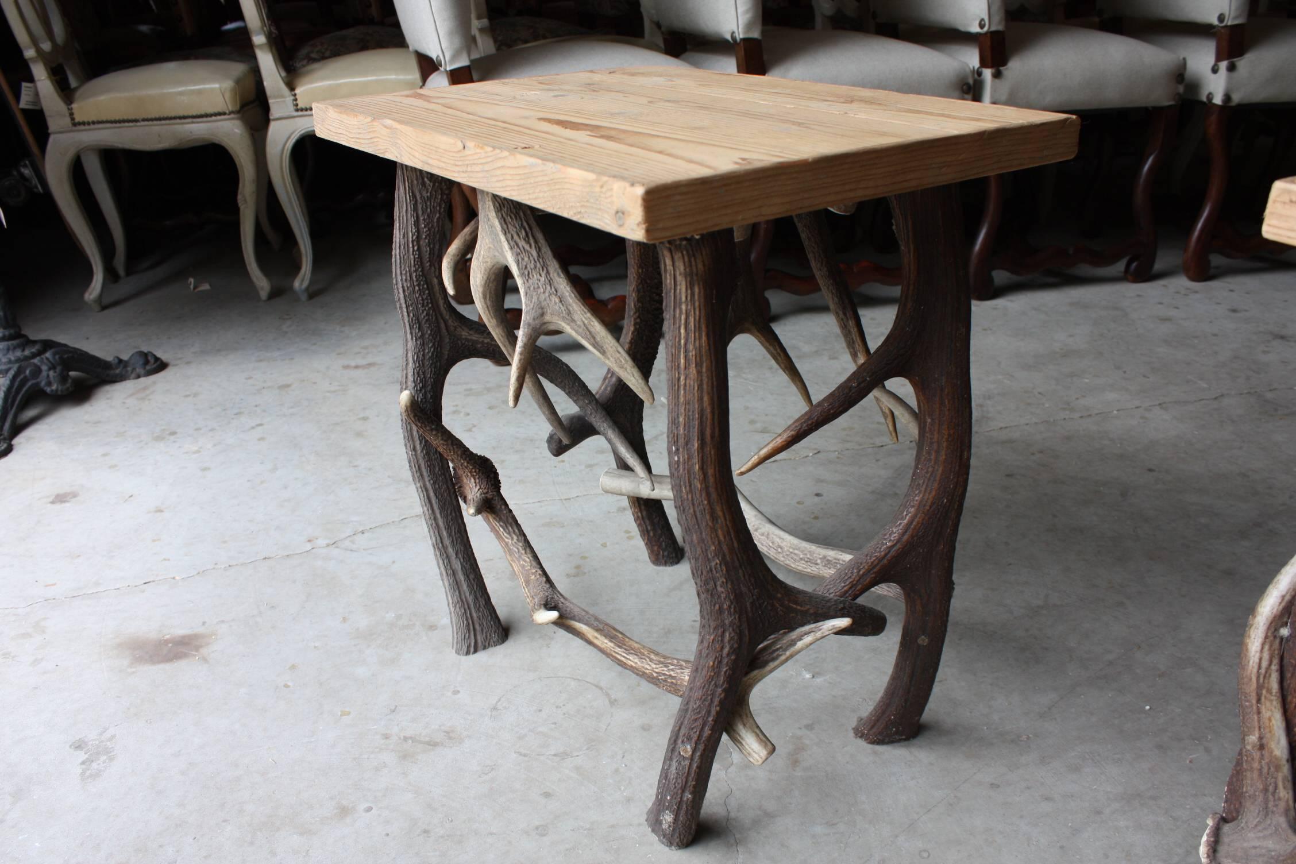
farther item, the rectangular wood top near (692,144) vs the dark brown antler near (591,624)	The dark brown antler
additional distance the surface at (531,723) beyond the antler leg near (716,532)	0.28 metres
the surface at (949,317) distance from viewpoint	1.35 metres
the surface at (400,726) depth	1.55 metres
